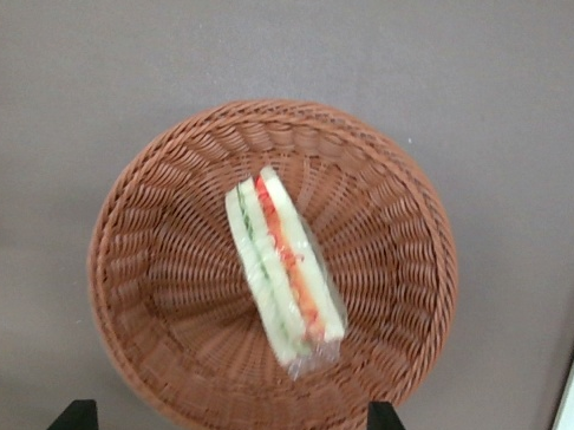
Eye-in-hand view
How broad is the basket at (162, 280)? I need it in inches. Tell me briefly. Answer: Measured across, the basket at (162, 280) comes to 11.4 in.
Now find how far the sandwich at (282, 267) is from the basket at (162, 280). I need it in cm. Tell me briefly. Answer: The distance of the basket at (162, 280) from the sandwich at (282, 267) is about 14.5 cm.
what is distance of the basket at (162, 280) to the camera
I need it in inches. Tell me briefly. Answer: From where the picture was taken, the basket at (162, 280) is about 16.2 in away.
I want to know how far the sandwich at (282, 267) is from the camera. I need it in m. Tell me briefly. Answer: Measured from the camera, the sandwich at (282, 267) is 0.312 m away.
